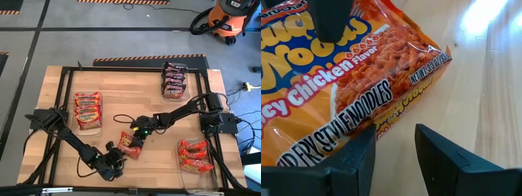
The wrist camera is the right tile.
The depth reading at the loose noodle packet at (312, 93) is 8.8 centimeters.
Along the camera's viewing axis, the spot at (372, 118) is 9.9 centimeters out.
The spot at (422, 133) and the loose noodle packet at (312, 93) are 6.1 centimeters apart.
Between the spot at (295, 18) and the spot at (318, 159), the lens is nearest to the spot at (318, 159).
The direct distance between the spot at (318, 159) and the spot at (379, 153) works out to 4.0 centimeters.
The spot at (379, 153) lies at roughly 11.1 centimeters from the camera.
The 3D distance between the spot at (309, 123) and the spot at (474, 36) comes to 18.7 centimeters.
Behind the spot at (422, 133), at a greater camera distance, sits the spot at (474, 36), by 10.3 centimeters.
